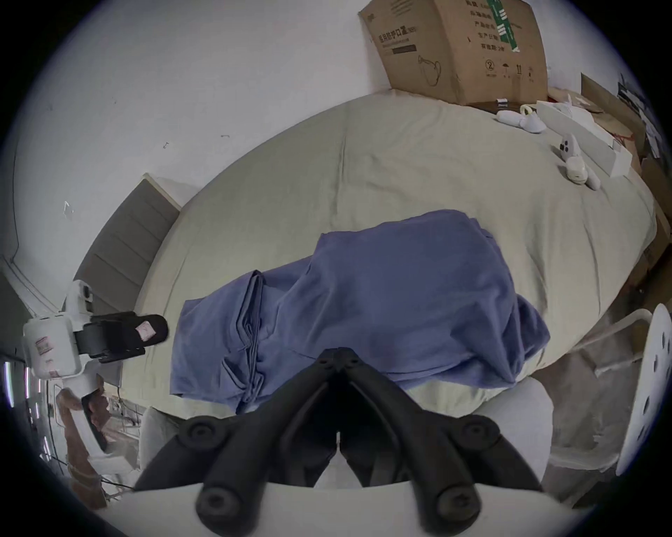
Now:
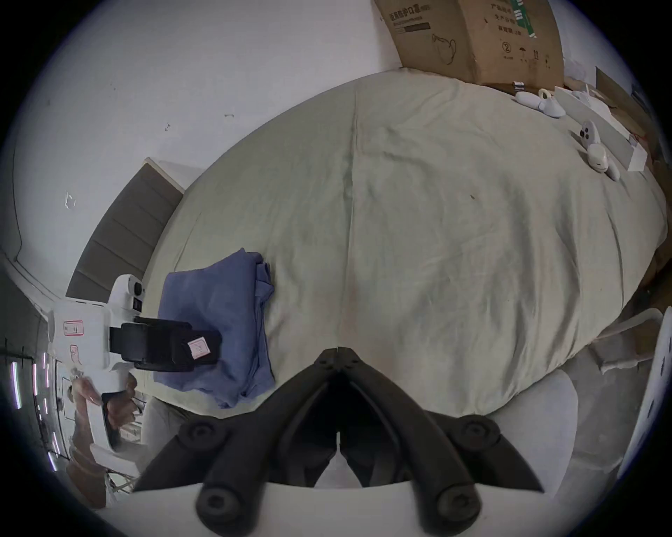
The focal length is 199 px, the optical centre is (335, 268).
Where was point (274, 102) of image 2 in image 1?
[268, 124]
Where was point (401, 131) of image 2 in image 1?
[385, 160]
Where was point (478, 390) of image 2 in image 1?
[450, 398]
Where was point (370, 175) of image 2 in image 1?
[354, 204]
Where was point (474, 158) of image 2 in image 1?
[451, 184]
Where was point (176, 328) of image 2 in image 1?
moved
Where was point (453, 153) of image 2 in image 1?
[432, 180]
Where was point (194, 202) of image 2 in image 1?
[190, 220]
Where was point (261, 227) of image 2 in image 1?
[255, 252]
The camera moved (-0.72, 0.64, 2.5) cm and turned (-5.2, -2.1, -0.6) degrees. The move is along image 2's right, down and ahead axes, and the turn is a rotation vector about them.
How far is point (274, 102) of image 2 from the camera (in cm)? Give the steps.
Match in image 1: (268, 124)
Lens distortion: too large to triangulate
Estimated depth: about 75.0 cm
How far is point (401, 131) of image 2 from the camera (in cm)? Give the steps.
Match in image 1: (385, 160)
Lens distortion: too large to triangulate
Estimated depth: about 27.1 cm
